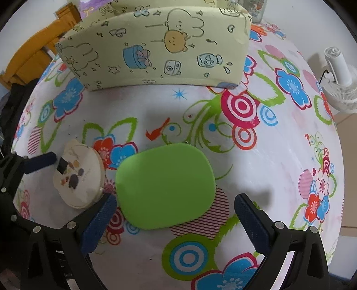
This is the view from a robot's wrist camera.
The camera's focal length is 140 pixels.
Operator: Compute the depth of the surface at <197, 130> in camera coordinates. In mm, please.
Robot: About 143 mm
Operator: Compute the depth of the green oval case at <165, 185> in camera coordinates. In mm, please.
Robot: About 120 mm
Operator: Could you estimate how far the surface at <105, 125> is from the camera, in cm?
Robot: About 15 cm
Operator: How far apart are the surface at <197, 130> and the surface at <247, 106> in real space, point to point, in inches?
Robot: About 3 in
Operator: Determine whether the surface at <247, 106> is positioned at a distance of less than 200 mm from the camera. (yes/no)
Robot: Yes
